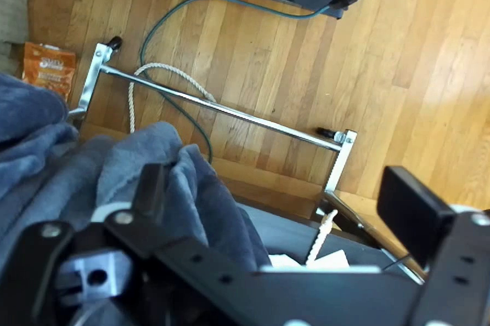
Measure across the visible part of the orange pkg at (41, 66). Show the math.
Real span: about 14.4 cm
Opposite edges: (22, 60), (73, 77)
Span in the image = sqrt((73 - 22)^2 + (77 - 60)^2) = 54 px
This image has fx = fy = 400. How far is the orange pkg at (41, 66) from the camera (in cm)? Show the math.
Depth = focal length * real span / span in the image = 400 * 14.4 / 54 = 106.7 cm
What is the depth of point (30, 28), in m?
1.131
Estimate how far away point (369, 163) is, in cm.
122.0
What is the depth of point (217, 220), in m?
0.414
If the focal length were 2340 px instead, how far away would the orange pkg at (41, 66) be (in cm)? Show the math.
Depth = focal length * real span / span in the image = 2340 * 14.4 / 54 = 624.0 cm
